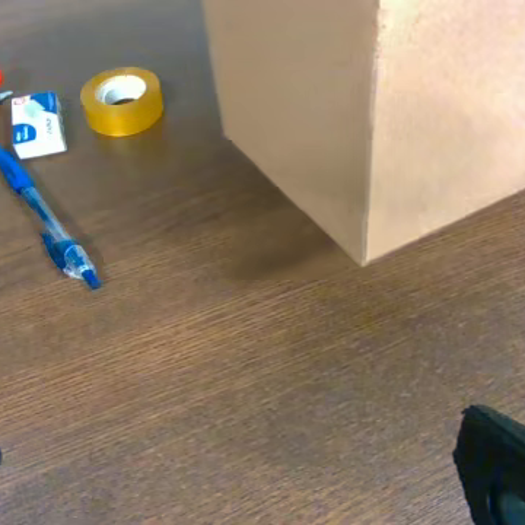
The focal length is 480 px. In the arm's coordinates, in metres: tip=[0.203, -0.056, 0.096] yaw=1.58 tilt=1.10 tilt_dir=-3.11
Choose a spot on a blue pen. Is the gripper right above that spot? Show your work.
Blue pen: at (64, 250)
Going straight down, the gripper lands at: (241, 520)
Gap right in the picture ≈ -0.094 m
Gap up in the picture ≈ 0.129 m
Picture right, in the arm's axes = (cos(yaw), sin(yaw)) = (cos(1.58), sin(1.58)) = (-0.009, 1.000)
Picture up, in the arm's axes = (-sin(yaw), cos(yaw)) = (-1.000, -0.009)
Move = gap right × picture right + gap up × picture up = -0.094 × (-0.009, 1.000) + 0.129 × (-1.000, -0.009) = (-0.128, -0.095) m
Target = tip + move = (0.203, -0.056) + (-0.128, -0.095) = (0.075, -0.151) m
Distance to move = √((-0.128)² + (-0.095)²) = 0.159 m
Lined up (within 0.02 m)? 0.159 ≥ 0.02, so no
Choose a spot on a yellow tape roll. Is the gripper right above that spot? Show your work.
Yellow tape roll: at (120, 95)
Going straight down, the gripper lands at: (241, 520)
Gap right in the picture ≈ -0.083 m
Gap up in the picture ≈ 0.262 m
Picture right, in the arm's axes = (cos(yaw), sin(yaw)) = (cos(1.58), sin(1.58)) = (-0.009, 1.000)
Picture up, in the arm's axes = (-sin(yaw), cos(yaw)) = (-1.000, -0.009)
Move = gap right × picture right + gap up × picture up = -0.083 × (-0.009, 1.000) + 0.262 × (-1.000, -0.009) = (-0.261, -0.085) m
Target = tip + move = (0.203, -0.056) + (-0.261, -0.085) = (-0.058, -0.141) m
Distance to move = √((-0.261)² + (-0.085)²) = 0.274 m
Lined up (within 0.02 m)? 0.274 ≥ 0.02, so no
